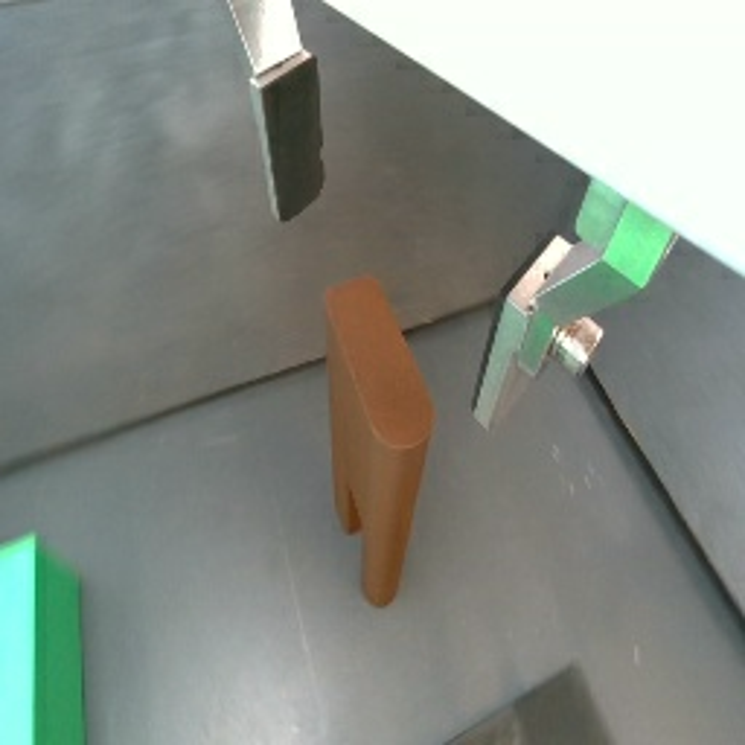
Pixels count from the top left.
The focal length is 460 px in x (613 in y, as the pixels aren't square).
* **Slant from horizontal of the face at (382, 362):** 0°
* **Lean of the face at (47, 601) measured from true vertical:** 1°
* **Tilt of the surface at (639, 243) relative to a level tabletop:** 86°
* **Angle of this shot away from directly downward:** 36°
